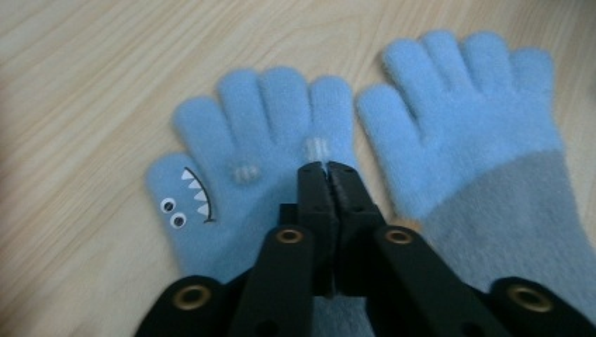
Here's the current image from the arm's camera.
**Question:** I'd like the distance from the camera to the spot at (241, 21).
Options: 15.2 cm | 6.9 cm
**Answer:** 15.2 cm

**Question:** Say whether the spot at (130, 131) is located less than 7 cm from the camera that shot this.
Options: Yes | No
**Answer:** No

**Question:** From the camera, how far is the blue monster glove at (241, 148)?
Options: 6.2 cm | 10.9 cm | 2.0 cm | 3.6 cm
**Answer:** 10.9 cm

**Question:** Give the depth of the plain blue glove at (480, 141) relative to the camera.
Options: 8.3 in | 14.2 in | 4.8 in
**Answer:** 4.8 in

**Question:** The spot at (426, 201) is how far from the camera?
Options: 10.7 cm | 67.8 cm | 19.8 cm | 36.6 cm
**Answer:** 10.7 cm

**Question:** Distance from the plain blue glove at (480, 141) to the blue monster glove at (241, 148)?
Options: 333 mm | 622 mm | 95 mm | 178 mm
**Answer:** 95 mm

